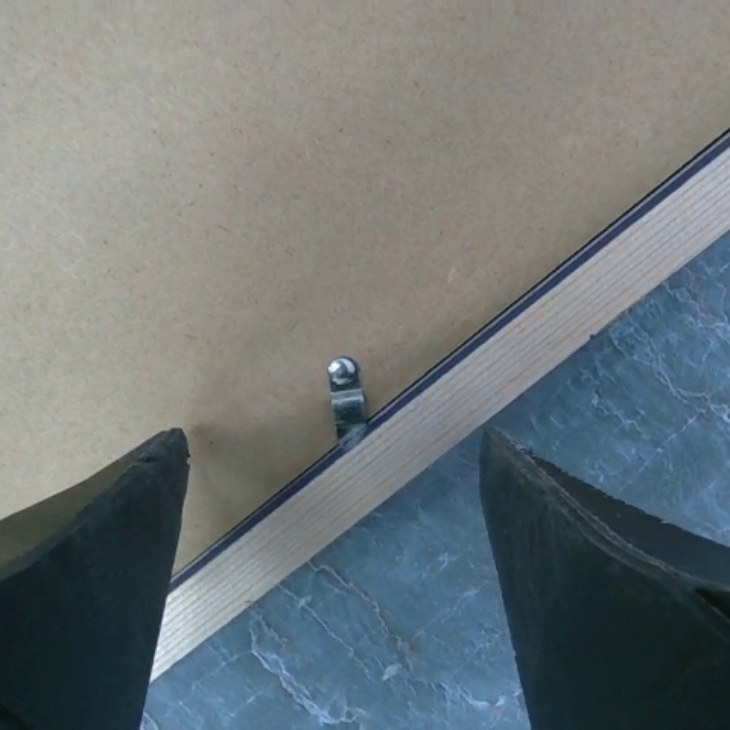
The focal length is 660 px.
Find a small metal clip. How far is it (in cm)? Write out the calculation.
Pixel: (342, 371)
Edges: (342, 356), (354, 445)
Apparent size = sqrt((354 - 342)^2 + (445 - 356)^2) = 90 px
Actual size ≈ 2.1 cm
Distance from the camera = focal length * actual size / apparent size = 660 * 2.1 / 90 = 15.4 cm
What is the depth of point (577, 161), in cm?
15.0
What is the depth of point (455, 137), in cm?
14.8
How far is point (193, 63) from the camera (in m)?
0.144
